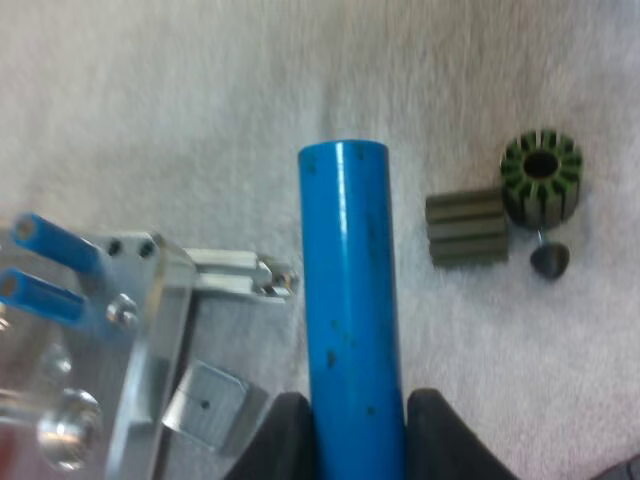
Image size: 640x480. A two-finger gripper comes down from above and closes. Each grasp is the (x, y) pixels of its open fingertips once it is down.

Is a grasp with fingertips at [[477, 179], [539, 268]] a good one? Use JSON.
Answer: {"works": true}

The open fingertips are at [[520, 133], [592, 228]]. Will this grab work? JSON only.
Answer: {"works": true}

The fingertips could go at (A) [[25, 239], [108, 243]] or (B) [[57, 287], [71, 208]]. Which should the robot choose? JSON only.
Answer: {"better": "A", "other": "blocked"}

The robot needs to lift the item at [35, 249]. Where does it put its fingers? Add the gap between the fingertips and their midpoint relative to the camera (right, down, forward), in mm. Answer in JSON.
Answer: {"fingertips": [[23, 253], [107, 227]], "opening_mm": 56, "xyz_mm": [-152, -6, 348]}

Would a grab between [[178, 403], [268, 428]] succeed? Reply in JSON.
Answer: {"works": false, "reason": "blocked"}

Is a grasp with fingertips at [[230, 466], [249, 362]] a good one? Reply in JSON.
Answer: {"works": true}

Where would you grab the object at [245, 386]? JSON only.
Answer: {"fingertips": [[204, 477], [258, 347]]}

